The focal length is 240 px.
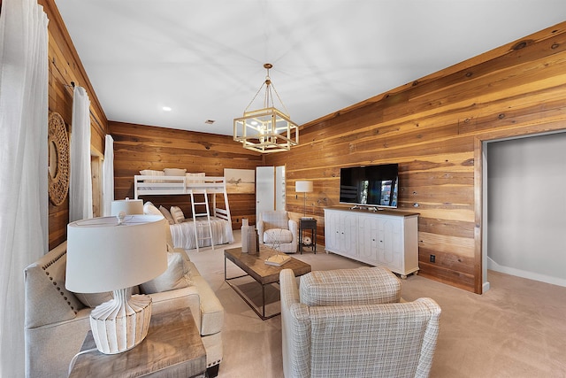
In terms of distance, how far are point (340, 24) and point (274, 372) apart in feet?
9.65

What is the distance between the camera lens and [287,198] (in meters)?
6.52

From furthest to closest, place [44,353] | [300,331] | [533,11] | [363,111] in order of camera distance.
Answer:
1. [363,111]
2. [533,11]
3. [44,353]
4. [300,331]

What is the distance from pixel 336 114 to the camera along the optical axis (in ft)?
16.2

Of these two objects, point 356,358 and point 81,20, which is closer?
point 356,358

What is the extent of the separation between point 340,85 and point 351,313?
10.9 feet

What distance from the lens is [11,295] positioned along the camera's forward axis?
1224 mm

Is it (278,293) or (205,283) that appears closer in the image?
(205,283)

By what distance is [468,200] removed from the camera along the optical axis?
300cm

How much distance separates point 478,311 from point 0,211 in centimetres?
383

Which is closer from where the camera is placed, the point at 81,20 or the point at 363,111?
the point at 81,20

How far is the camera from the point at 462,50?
268cm

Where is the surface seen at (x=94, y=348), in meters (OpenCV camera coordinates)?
(-0.88, 0.75, 1.13)

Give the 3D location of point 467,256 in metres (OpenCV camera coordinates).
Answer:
(2.30, 0.84, 3.02)

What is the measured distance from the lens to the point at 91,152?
3.94 meters

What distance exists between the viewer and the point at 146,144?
5.86 meters

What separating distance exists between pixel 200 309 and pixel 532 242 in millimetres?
4415

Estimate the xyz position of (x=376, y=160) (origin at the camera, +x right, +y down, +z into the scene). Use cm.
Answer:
(162, -49, 420)

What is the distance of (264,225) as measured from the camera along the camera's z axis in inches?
195

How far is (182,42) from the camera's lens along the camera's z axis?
2.51 m

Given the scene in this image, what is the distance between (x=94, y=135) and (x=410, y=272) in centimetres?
533

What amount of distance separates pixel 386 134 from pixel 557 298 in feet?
9.42

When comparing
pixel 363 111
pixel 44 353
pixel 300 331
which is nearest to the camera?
pixel 300 331
